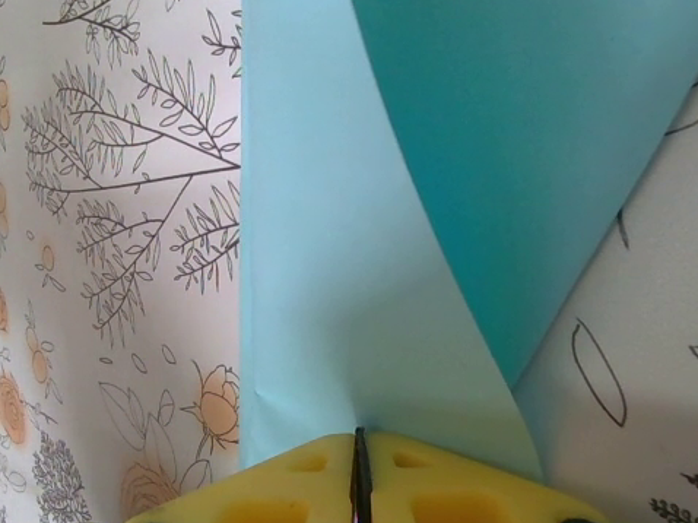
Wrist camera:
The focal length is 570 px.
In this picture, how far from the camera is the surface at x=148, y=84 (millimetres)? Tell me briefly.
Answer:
127 mm or so.
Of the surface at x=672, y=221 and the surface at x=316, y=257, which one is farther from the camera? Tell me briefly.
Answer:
The surface at x=316, y=257.
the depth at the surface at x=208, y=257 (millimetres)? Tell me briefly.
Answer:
I'd estimate 121 mm.
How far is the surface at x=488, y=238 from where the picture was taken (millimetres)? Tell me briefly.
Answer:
I'd say 75 mm.
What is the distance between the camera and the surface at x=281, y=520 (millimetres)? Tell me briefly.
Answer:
71 mm, roughly.
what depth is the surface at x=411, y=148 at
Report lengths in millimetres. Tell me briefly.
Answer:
Looks like 80 mm.
